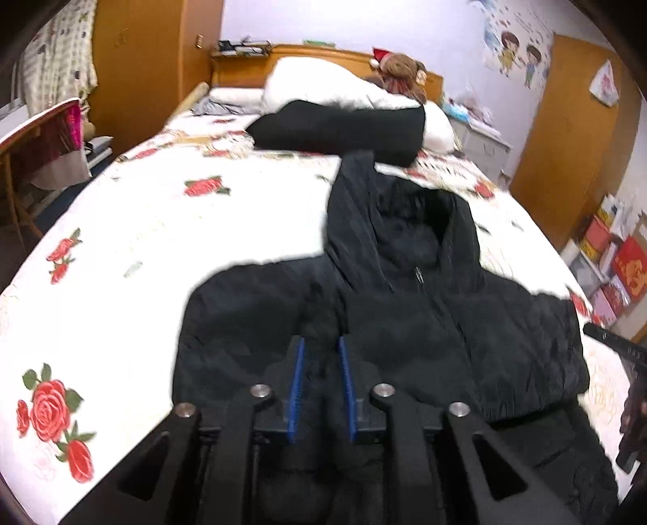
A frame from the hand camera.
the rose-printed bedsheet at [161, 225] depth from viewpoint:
35.9 cm
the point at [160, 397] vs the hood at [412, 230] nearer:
the point at [160, 397]
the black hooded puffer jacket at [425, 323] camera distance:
20.4 cm
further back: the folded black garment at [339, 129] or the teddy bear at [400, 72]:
the teddy bear
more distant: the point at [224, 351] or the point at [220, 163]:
the point at [220, 163]
